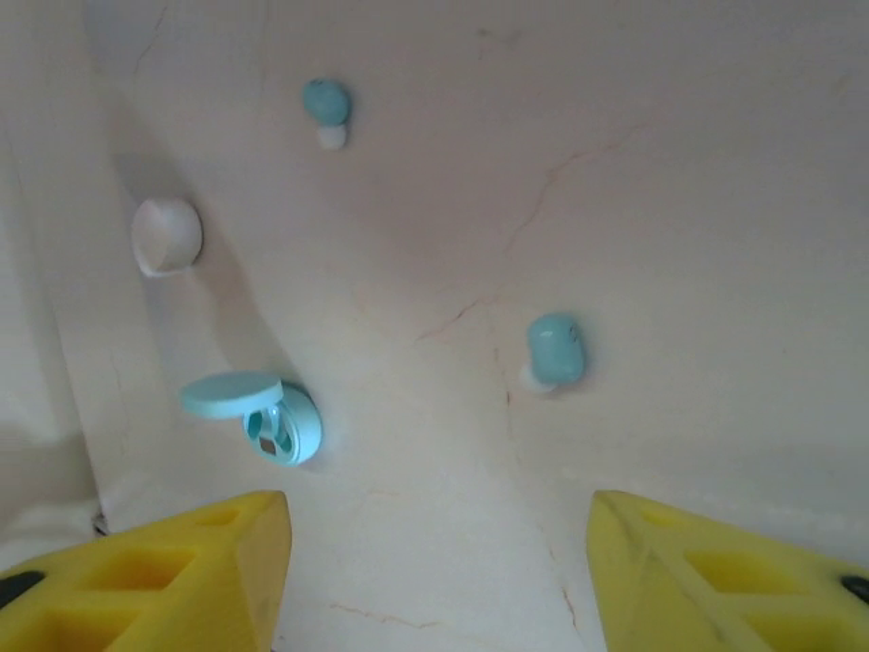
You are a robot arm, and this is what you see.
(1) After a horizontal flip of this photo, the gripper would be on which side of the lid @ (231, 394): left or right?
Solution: left
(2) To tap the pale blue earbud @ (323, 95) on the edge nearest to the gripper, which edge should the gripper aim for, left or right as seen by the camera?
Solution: right
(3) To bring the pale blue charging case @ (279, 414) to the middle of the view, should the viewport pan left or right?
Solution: left
